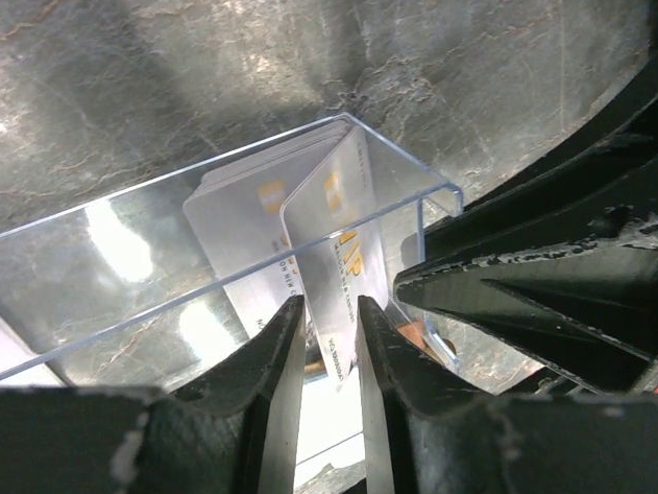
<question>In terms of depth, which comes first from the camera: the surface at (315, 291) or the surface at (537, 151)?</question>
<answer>surface at (315, 291)</answer>
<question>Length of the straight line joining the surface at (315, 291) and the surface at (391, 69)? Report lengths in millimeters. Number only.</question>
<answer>83</answer>
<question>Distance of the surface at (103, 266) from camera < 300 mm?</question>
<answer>yes</answer>
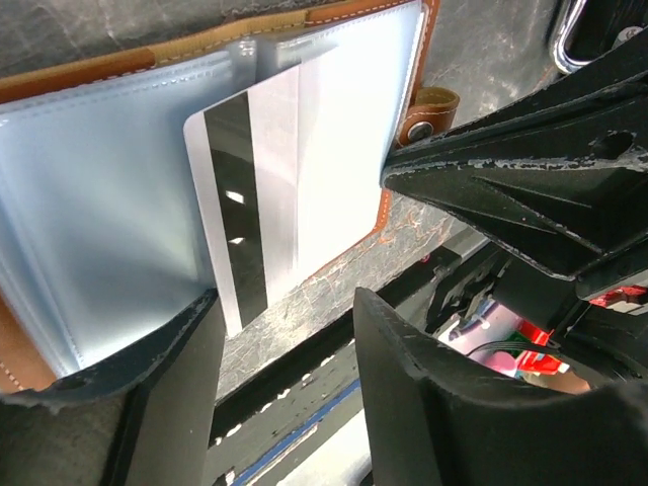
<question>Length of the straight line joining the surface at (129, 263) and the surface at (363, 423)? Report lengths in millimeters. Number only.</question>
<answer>328</answer>
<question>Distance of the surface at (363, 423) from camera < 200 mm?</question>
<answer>no</answer>
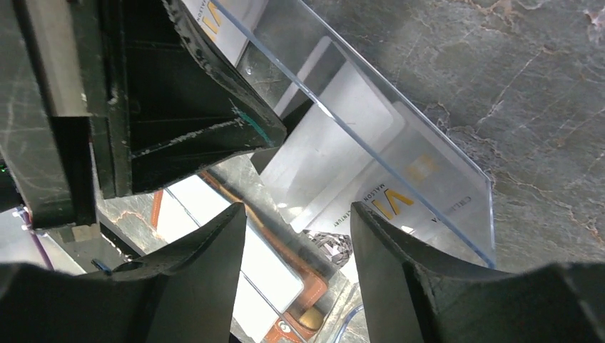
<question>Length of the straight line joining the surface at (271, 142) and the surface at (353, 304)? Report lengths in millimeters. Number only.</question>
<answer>123</answer>
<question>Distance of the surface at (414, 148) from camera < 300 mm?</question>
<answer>yes</answer>
